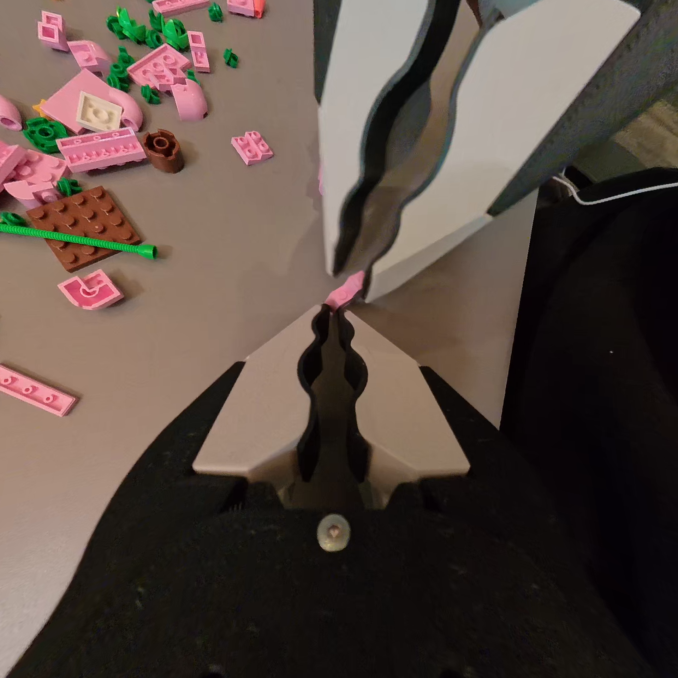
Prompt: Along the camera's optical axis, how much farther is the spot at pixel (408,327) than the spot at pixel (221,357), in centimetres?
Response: About 3.0cm.

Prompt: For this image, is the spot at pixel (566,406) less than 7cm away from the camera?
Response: no

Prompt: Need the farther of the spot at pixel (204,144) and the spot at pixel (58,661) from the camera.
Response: Probably the spot at pixel (204,144).

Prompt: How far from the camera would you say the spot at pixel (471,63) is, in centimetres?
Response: Around 6.7cm.

